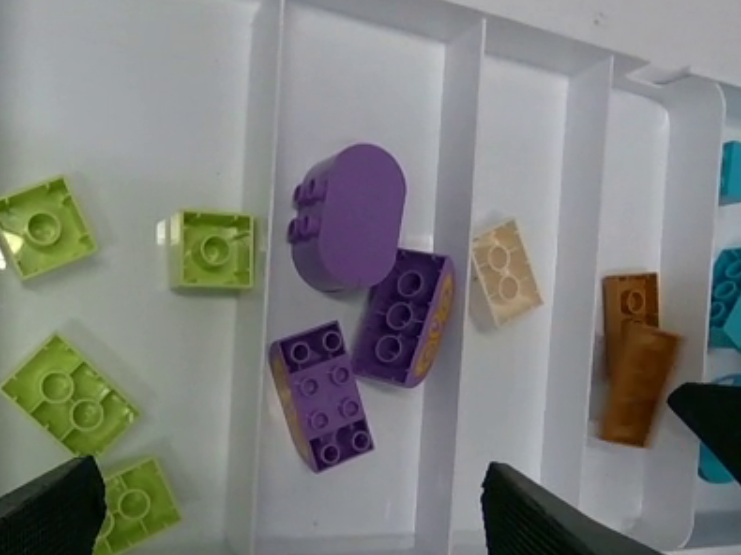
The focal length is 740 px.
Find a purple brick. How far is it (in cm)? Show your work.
Pixel: (409, 306)
Edges: (385, 382), (428, 253)
Span in the image = √((428 - 385)² + (382 - 253)²) = 136 px
Real span ≈ 6.3 cm
Distance from the camera = focal length × real span / span in the image = 740 × 6.3 / 136 = 34.3 cm
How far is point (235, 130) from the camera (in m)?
0.33
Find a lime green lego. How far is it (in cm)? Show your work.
Pixel: (64, 394)
Edges: (27, 360), (113, 441)
Span in the image = √((113 - 27)² + (441 - 360)²) = 118 px
Real span ≈ 4.6 cm
Distance from the camera = focal length × real span / span in the image = 740 × 4.6 / 118 = 28.8 cm
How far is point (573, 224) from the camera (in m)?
0.40
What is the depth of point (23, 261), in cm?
28.4
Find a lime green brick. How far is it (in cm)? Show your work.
Pixel: (139, 497)
Edges: (107, 477), (139, 543)
Span in the image = √((139 - 107)² + (543 - 477)²) = 73 px
Real span ≈ 3.0 cm
Distance from the camera = focal length × real span / span in the image = 740 × 3.0 / 73 = 30.4 cm
